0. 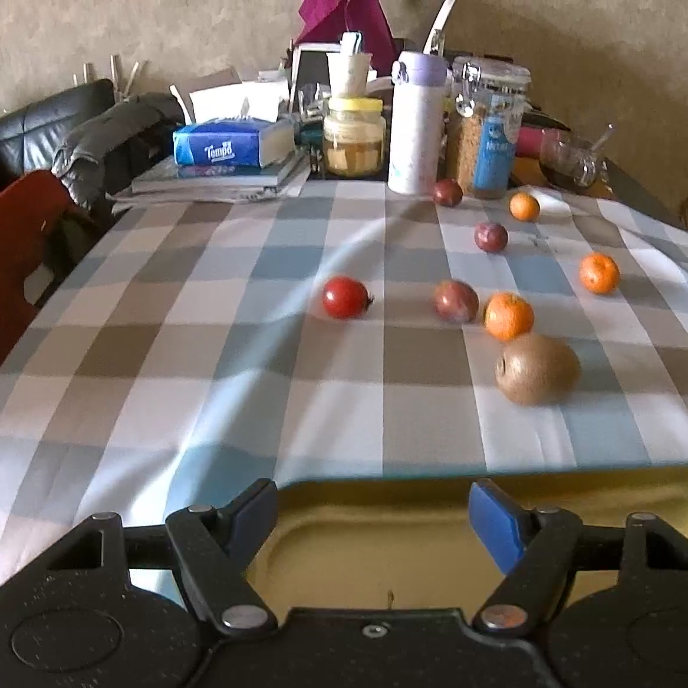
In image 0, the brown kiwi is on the right.
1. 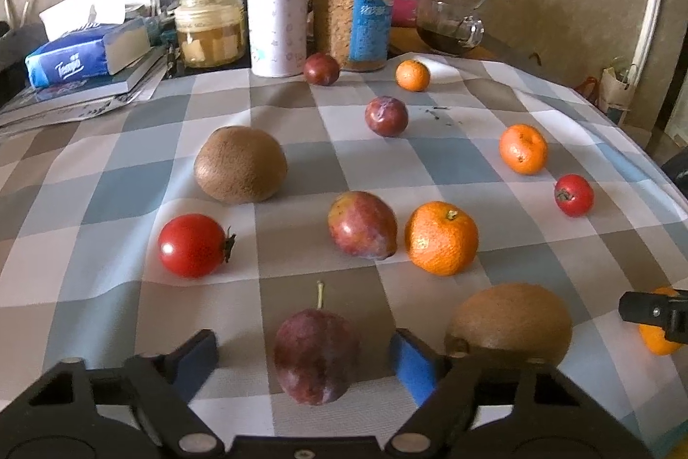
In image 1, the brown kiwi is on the left.
